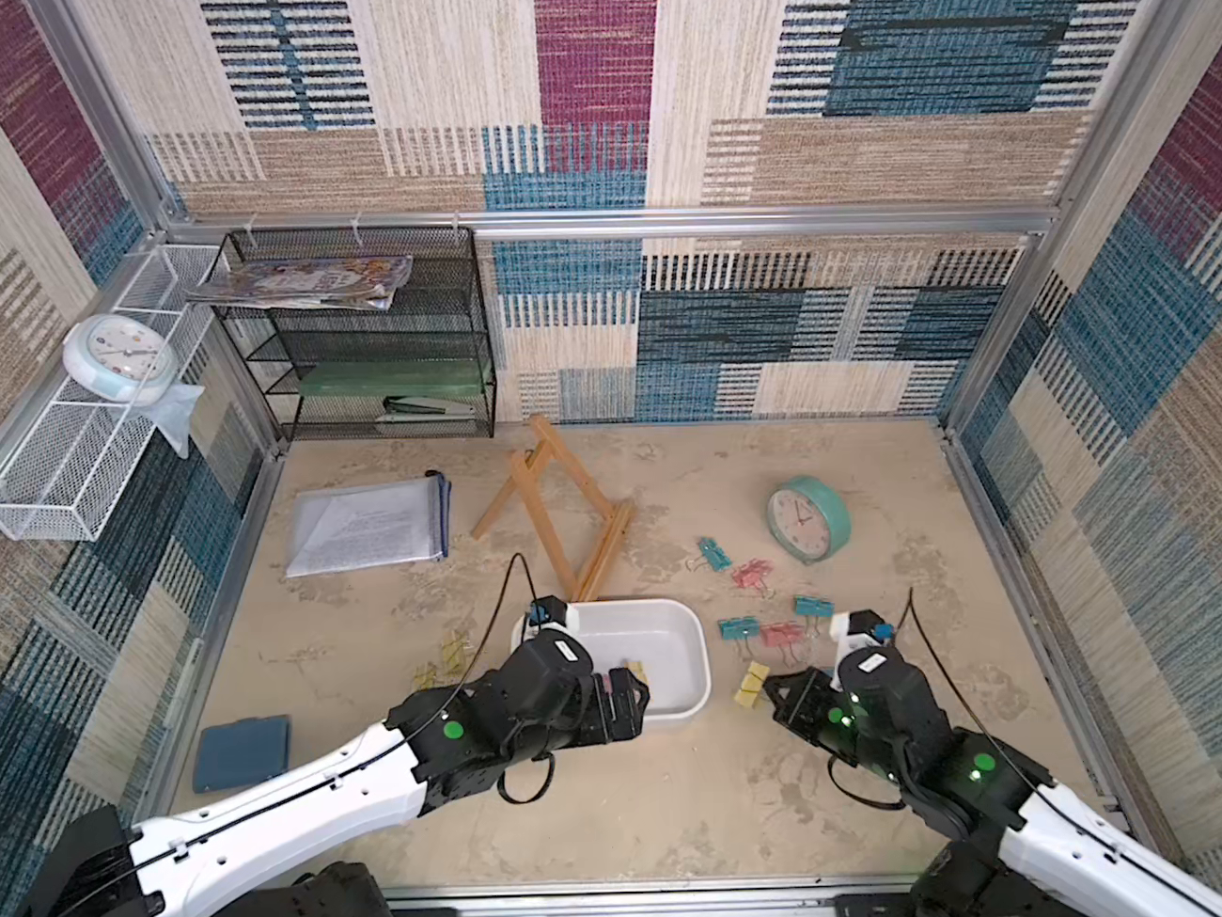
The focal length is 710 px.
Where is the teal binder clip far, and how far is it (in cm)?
(715, 556), 104.4 cm
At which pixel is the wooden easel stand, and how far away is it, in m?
(524, 466), 0.874 m
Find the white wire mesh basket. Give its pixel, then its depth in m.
(130, 359), 0.768 m
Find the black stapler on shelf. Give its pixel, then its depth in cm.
(398, 409), 112.7 cm
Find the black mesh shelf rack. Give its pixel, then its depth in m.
(324, 371), 1.116 m
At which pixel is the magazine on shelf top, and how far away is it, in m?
(351, 282), 0.879 m
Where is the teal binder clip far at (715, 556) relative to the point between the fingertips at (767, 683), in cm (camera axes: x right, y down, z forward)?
-1.7, -12.4, 23.5
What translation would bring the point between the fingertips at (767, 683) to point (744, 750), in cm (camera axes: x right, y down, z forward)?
-1.1, 10.2, 7.3
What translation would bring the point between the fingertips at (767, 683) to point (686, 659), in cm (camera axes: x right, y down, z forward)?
-7.3, 0.4, 13.5
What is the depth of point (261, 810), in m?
0.46
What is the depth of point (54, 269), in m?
0.77
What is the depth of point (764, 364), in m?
1.17
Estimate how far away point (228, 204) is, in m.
0.94
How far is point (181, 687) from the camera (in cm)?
97.6
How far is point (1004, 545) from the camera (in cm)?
112.7
